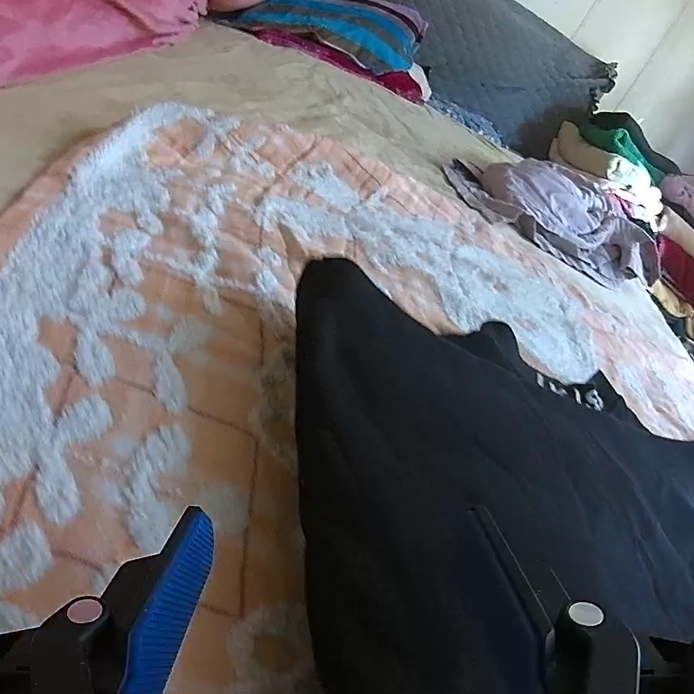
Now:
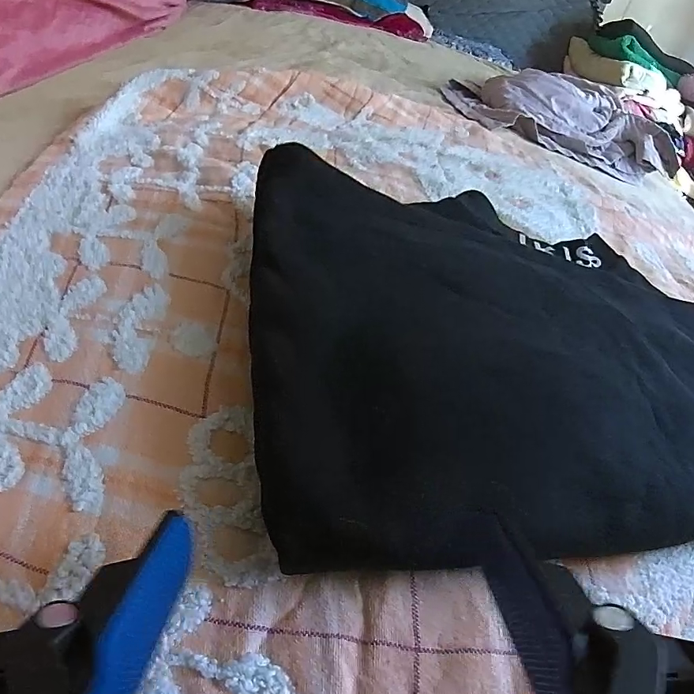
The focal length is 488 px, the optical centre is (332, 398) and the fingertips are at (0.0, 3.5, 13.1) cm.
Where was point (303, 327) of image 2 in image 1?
[360, 513]
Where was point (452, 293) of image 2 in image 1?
[488, 459]
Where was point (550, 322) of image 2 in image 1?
[573, 493]
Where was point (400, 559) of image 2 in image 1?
out of view
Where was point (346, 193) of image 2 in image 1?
[389, 323]
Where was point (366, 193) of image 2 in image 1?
[407, 324]
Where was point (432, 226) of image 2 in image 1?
[465, 368]
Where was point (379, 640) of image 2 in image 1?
out of view
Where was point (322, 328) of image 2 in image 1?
[377, 513]
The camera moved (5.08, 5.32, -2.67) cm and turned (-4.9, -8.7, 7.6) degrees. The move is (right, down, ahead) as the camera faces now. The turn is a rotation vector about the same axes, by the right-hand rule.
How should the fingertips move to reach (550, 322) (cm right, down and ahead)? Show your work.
Same point in image 1: (573, 493)
Lens distortion: too large to triangulate
Depth by eye: about 23.9 cm
Right of the camera: about 11.6 cm
Down from the camera: about -4.1 cm
Offset = (right, down, depth) - fingertips = (11.6, -4.1, 23.9) - (0.0, 3.5, 13.1) = (11.6, -7.6, 10.8) cm
Would the fingertips close on that exact spot? no
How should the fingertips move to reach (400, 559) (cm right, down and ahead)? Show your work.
Same point in image 1: out of view, so can't triangulate
Depth by eye: about 14.0 cm
Right of the camera: about 2.0 cm
Down from the camera: about 4.8 cm
Offset = (right, down, depth) - fingertips = (2.0, 4.8, 14.0) - (0.0, 3.5, 13.1) = (2.0, 1.3, 0.9) cm
Would the fingertips close on that exact spot? maybe
